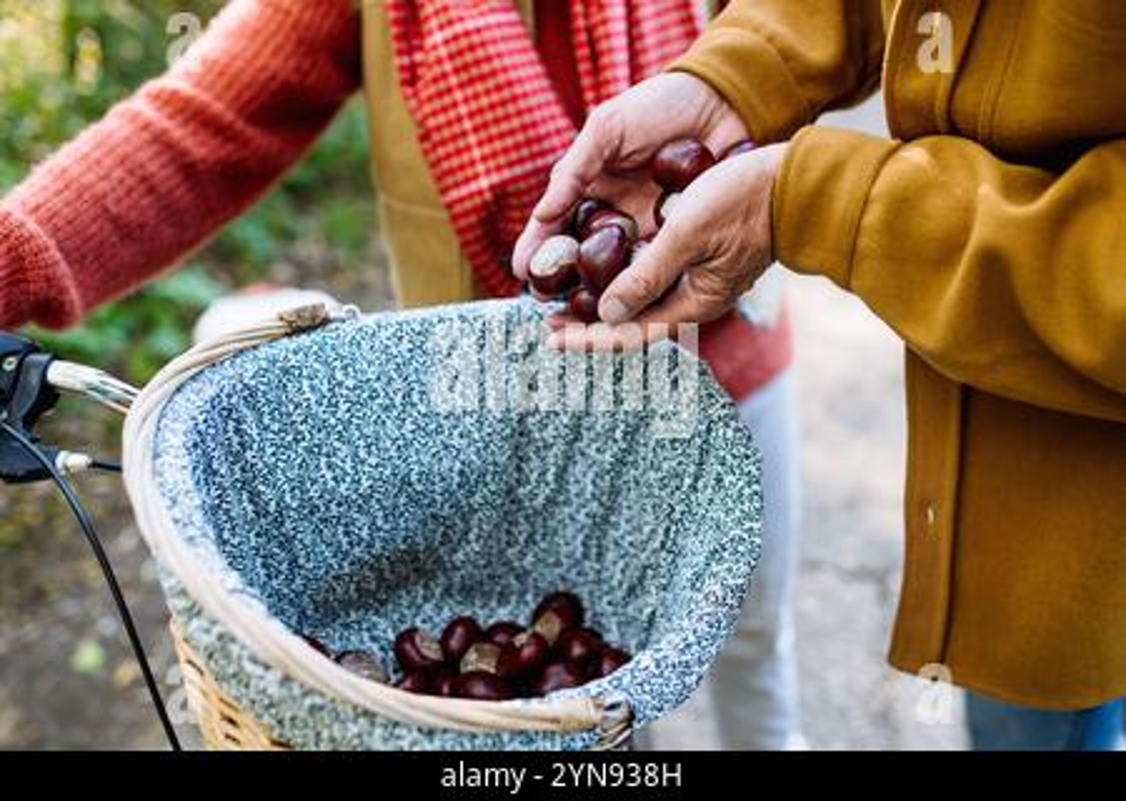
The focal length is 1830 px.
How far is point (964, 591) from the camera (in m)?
1.14
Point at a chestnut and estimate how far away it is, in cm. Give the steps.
Location: (604, 259)
Edge pixels: (589, 289), (619, 229)
Size in pixels = sqrt((619 - 589)**2 + (289 - 229)**2) = 67 px
True size ~ 4.0 cm
Distance = focal length * true size / size in pixels = 1830 * 4.0 / 67 = 109.3 cm
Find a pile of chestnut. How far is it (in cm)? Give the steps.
Location: (496, 657)
Edge pixels: (314, 647), (621, 649)
Size in pixels = sqrt((621 - 314)**2 + (649 - 647)**2) = 307 px
True size ~ 19.6 cm
Distance = focal length * true size / size in pixels = 1830 * 19.6 / 307 = 116.8 cm
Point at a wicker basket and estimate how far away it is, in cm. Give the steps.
Location: (369, 714)
Edge pixels: (158, 559), (739, 604)
Size in pixels = sqrt((739 - 158)**2 + (604 - 559)**2) = 583 px
True size ~ 28.8 cm
Distance = focal length * true size / size in pixels = 1830 * 28.8 / 583 = 90.4 cm
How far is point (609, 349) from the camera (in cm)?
110.6
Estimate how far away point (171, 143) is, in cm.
128.6
